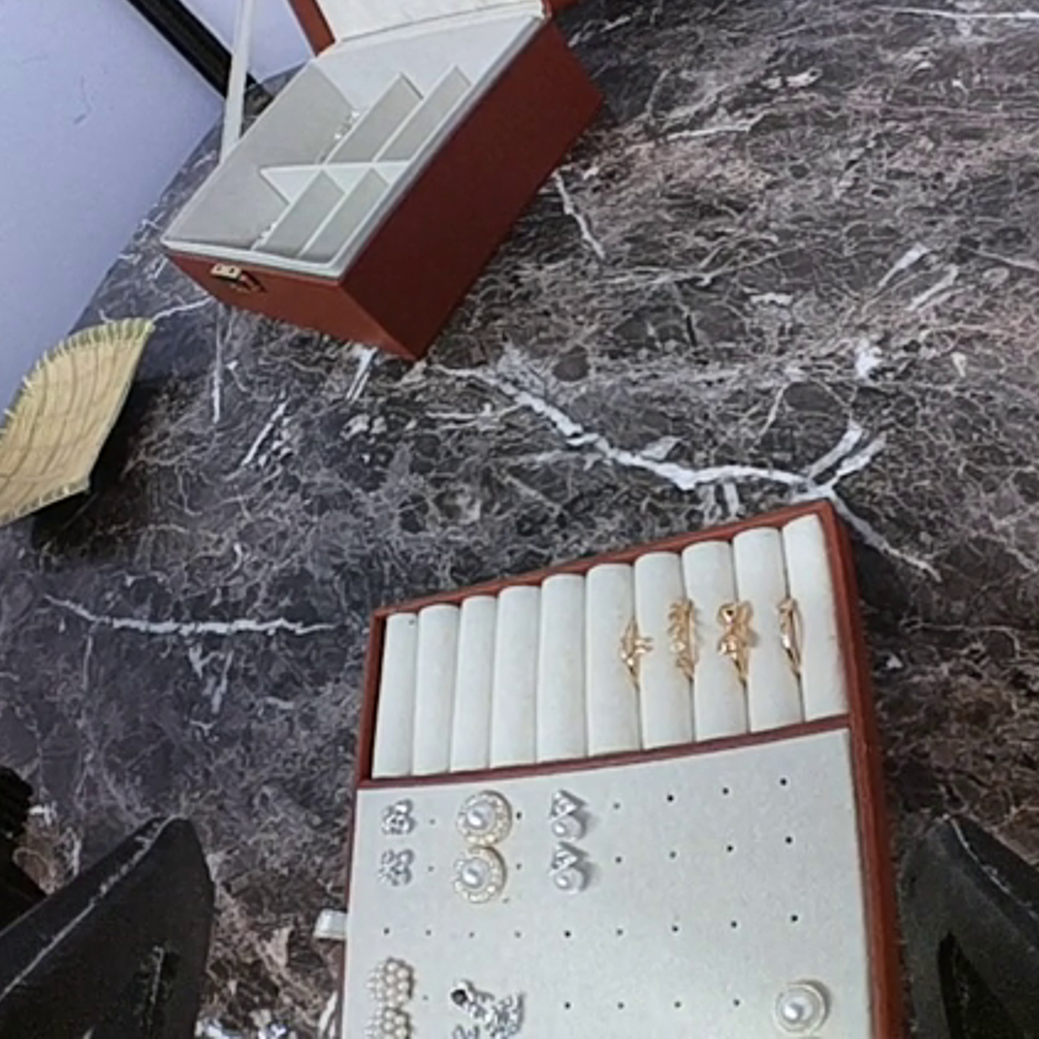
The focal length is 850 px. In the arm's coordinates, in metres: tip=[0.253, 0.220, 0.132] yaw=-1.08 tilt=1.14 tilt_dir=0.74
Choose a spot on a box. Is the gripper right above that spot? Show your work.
Box: pixel (705, 892)
Spot straight below the gripper: (776, 914)
Gap right in the picture ~ -0.016 m
Gap up in the picture ~ 0.008 m
Picture right, in the arm's axes = (cos(yaw), sin(yaw)) = (cos(-1.08), sin(-1.08)) = (0.471, -0.882)
Picture up, in the arm's axes = (-sin(yaw), cos(yaw)) = (0.882, 0.471)
Move = gap right * picture right + gap up * picture up = -0.016 * (0.471, -0.882) + 0.008 * (0.882, 0.471) = (0.000, 0.018) m
Target = tip + move = (0.253, 0.220) + (0.000, 0.018) = (0.253, 0.238) m
Length of the move = sqrt(0.000**2 + 0.018**2) = 0.018 m
Lined up (within 0.02 m)? 0.018 < 0.02, so yes
